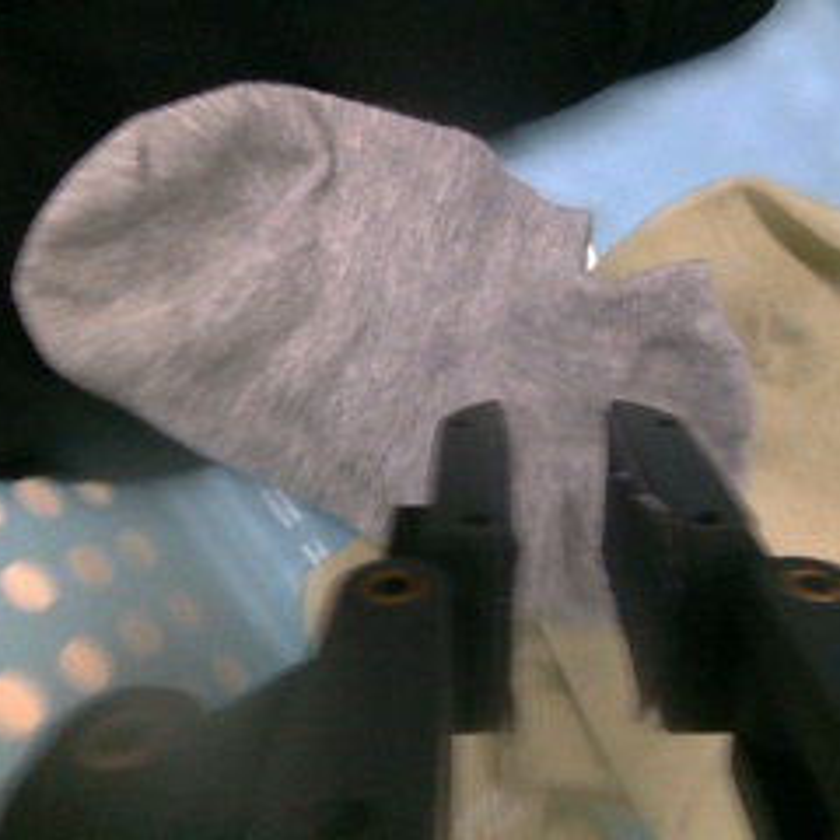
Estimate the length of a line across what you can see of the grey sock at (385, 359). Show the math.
Real size ≈ 8.0 cm
Edge pixels: (315, 505), (488, 149)
Size in pixels = √((488 - 315)² + (505 - 149)²) = 396 px
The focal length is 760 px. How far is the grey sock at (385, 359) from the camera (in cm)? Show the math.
Distance = focal length · real size / size in pixels = 760 · 8.0 / 396 = 15.4 cm
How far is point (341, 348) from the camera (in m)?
0.155
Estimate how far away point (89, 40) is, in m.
0.162
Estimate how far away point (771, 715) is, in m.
0.066
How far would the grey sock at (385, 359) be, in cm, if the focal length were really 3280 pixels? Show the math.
Distance = focal length · real size / size in pixels = 3280 · 8.0 / 396 = 66.3 cm
